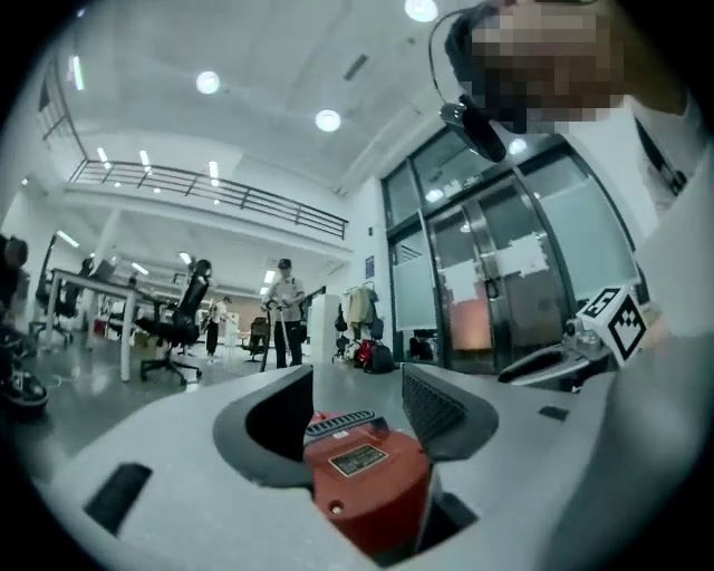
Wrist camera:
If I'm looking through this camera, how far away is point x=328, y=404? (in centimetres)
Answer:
119.4 centimetres
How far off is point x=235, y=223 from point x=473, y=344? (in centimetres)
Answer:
448.9 centimetres
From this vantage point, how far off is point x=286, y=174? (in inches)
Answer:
158.6 inches
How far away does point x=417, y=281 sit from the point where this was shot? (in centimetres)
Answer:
288.6 centimetres
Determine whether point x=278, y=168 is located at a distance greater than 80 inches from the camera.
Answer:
yes
